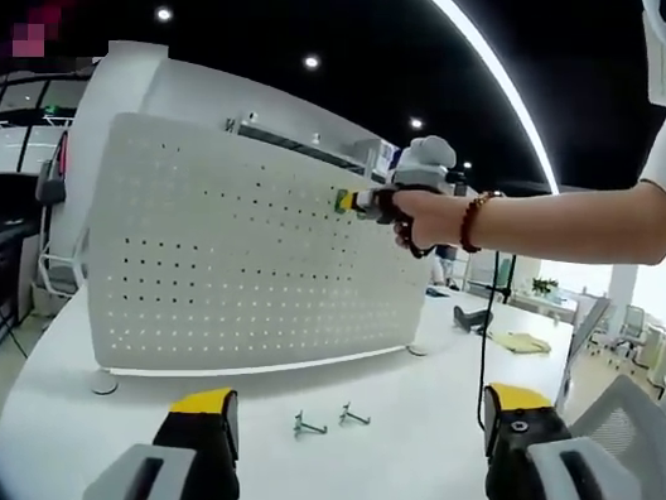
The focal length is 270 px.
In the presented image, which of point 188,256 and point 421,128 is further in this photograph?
point 421,128

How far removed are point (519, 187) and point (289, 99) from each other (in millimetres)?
4666

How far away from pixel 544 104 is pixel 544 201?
129.35 inches

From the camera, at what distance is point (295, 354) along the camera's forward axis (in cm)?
46.2

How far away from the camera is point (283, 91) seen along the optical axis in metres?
2.743

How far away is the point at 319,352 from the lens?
1.623 ft

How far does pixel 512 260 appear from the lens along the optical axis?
187.9 cm

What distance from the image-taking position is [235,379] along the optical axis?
37.9 centimetres

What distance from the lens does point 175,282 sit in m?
0.329

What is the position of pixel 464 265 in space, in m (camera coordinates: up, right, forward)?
(-0.281, 2.518, 4.670)

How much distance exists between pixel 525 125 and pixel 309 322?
2.960m

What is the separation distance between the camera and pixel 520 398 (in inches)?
2.89

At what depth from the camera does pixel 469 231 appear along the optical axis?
23.8 centimetres

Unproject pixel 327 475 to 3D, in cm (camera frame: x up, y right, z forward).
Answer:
(-24.7, -1.3, 21.7)

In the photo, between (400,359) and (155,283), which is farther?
(400,359)

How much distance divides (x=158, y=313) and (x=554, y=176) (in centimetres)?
464.3

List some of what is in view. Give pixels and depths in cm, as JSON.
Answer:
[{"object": "white table", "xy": [387, 488], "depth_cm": 20.2}, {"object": "pegboard", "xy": [236, 267], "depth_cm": 37.9}]

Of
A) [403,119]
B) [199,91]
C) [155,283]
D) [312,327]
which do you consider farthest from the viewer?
[403,119]
